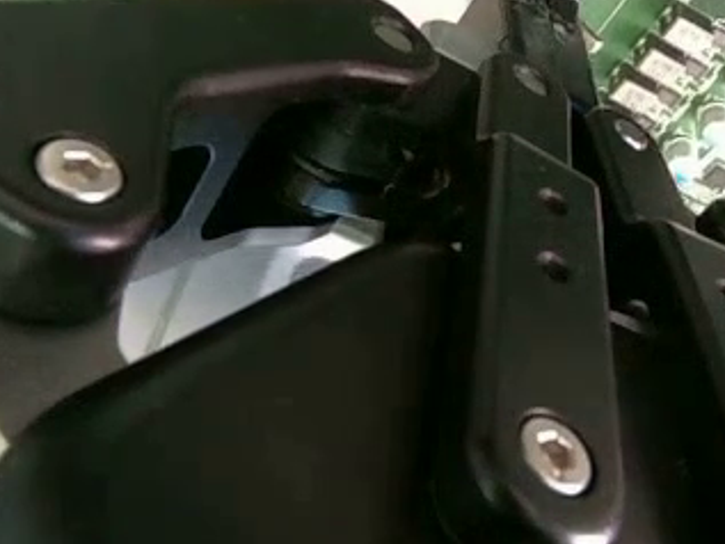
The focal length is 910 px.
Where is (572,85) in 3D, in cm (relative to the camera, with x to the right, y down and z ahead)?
(3.2, -2.9, 13.6)

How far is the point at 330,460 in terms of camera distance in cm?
7.0

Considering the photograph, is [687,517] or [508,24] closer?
[687,517]

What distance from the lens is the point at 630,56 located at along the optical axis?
0.214 m

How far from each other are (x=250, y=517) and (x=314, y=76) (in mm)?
56

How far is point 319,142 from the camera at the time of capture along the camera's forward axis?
11.5cm

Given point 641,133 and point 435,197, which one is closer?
point 435,197

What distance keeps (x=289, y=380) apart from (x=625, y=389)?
0.120 ft

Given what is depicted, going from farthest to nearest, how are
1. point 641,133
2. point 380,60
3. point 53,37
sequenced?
1. point 641,133
2. point 380,60
3. point 53,37

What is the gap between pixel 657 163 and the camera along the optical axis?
0.417ft

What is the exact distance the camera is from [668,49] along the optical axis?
205 mm

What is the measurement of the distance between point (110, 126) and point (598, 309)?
0.158ft

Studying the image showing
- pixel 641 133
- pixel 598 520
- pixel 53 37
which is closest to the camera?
pixel 598 520

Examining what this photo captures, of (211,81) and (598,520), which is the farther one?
(211,81)

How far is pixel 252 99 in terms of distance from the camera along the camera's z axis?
10.0 cm

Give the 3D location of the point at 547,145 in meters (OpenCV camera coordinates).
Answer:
(0.024, -0.016, 0.114)

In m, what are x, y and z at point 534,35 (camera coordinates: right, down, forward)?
(0.028, -0.038, 0.143)

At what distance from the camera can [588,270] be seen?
0.091m

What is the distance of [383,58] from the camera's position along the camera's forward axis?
0.112 meters

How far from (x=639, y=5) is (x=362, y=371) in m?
0.157

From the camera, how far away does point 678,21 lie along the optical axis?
197mm
